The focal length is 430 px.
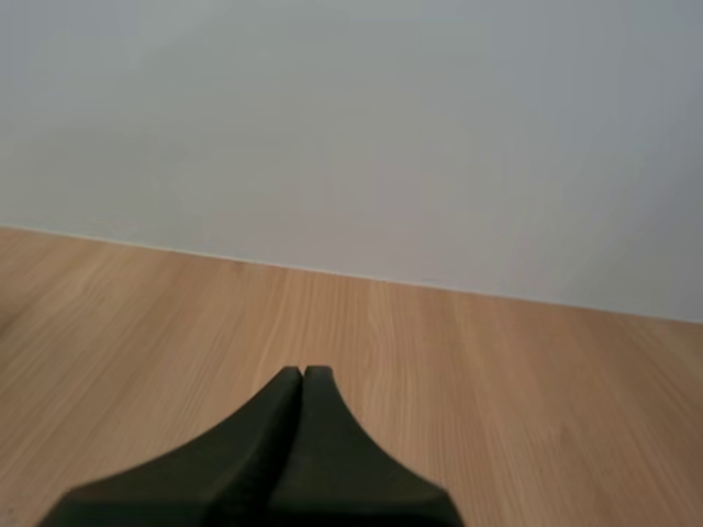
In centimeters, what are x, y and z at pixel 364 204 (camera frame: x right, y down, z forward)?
(0.9, -5.7, 38.7)

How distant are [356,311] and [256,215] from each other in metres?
0.130

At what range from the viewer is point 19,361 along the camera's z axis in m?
0.284

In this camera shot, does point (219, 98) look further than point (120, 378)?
Yes

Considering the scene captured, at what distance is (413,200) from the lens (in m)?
0.383

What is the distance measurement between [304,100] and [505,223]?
0.682ft

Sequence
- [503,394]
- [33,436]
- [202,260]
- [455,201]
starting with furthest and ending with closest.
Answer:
[202,260], [455,201], [503,394], [33,436]

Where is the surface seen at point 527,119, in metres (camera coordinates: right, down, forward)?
(0.139, -0.120, 0.340)

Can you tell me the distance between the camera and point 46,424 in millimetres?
248

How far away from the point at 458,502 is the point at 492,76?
0.297 meters

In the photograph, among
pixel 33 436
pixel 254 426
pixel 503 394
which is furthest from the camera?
pixel 503 394

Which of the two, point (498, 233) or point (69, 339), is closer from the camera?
point (69, 339)

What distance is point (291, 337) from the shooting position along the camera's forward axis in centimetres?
34.0

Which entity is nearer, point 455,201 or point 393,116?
point 393,116

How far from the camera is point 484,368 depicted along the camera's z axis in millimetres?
339

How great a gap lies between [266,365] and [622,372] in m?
0.295

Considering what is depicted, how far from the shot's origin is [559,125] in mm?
342

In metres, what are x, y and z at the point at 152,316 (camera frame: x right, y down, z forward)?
(-0.161, 0.039, 0.339)

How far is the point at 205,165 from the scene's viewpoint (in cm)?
37.6

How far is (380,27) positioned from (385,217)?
0.507 ft

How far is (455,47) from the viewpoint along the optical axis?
315 millimetres

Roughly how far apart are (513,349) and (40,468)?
0.337 metres

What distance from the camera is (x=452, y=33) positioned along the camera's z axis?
1.019 ft
